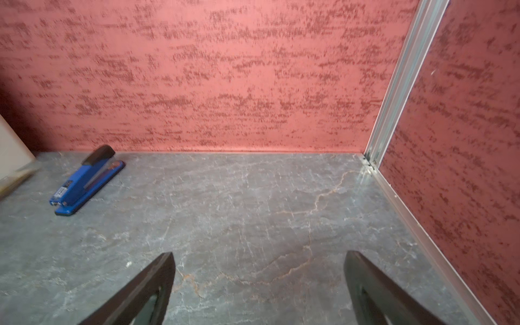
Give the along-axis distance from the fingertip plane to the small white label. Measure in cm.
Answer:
21 cm
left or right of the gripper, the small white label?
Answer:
Left
